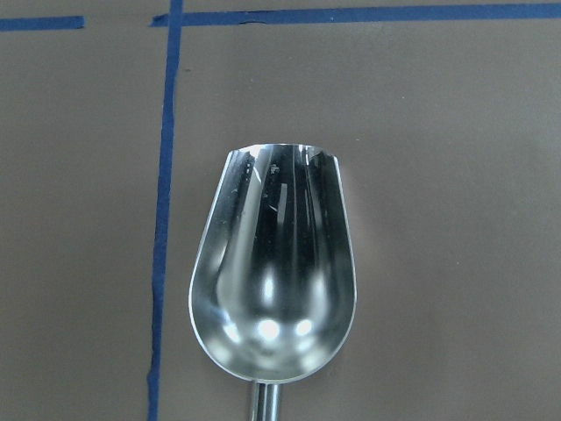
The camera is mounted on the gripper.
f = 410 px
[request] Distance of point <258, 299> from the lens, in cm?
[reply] roughly 25.9 centimeters
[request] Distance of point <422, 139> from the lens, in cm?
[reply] roughly 27.2 centimeters
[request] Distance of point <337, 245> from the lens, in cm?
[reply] roughly 26.3 centimeters
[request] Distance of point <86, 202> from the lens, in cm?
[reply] roughly 30.0 centimeters
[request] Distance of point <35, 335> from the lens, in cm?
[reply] roughly 30.0 centimeters
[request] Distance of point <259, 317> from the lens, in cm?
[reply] roughly 25.9 centimeters
